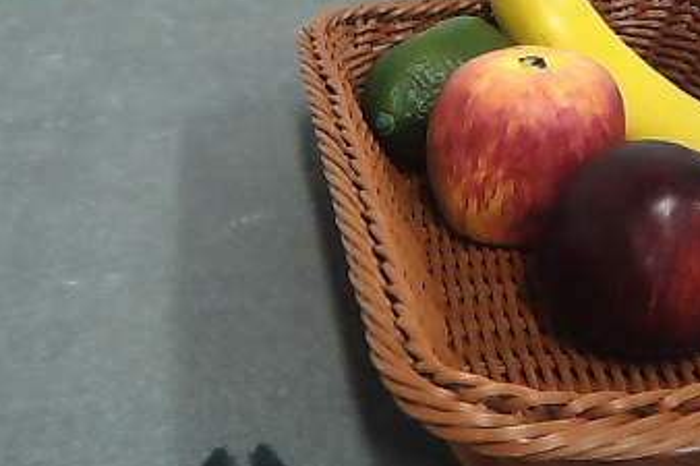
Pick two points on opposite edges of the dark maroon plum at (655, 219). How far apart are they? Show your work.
True size: about 6.6 cm
Edges: (610, 354), (680, 146)
Size in the image = sqrt((680 - 610)^2 + (354 - 146)^2) = 219 px
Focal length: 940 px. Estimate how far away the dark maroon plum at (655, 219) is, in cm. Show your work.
Depth = focal length * true size / size in the image = 940 * 6.6 / 219 = 28.3 cm
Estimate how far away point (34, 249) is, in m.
0.391
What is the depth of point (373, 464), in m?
0.280
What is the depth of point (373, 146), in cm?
38.2
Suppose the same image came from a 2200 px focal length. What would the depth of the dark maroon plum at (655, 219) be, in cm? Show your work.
Depth = focal length * true size / size in the image = 2200 * 6.6 / 219 = 66.3 cm
